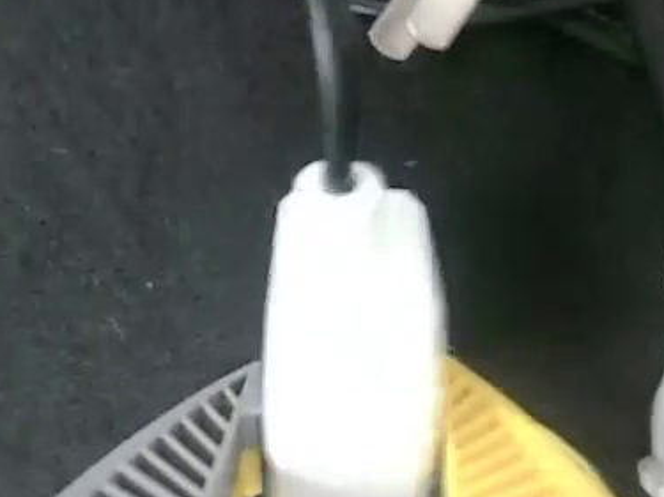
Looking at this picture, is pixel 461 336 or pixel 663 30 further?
pixel 461 336

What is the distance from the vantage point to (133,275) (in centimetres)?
14.1

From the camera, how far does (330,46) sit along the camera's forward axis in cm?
8.5

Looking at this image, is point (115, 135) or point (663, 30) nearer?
point (663, 30)

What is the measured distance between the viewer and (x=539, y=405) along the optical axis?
134 millimetres

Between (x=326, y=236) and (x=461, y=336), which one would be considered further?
(x=461, y=336)

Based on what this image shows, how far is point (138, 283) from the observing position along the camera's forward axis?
0.463ft

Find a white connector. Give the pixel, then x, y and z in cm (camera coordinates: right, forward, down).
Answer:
[349,361], at (0.2, 9.9, 1.4)

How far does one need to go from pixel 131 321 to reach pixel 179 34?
0.05 metres

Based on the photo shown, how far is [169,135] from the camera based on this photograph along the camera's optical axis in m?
0.14

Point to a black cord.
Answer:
[317, 27]

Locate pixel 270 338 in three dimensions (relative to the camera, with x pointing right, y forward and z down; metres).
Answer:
(-0.008, 0.102, 0.011)

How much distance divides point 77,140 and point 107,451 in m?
0.06

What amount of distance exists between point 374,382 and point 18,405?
81 millimetres

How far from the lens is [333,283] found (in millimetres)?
99

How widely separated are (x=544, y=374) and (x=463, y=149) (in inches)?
1.55

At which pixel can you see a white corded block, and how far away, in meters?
(353, 290), 0.099 meters

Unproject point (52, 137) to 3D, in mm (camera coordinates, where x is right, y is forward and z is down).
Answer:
(-49, 140, -19)

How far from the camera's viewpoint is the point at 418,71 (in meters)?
0.13

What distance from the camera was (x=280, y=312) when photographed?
0.328 ft
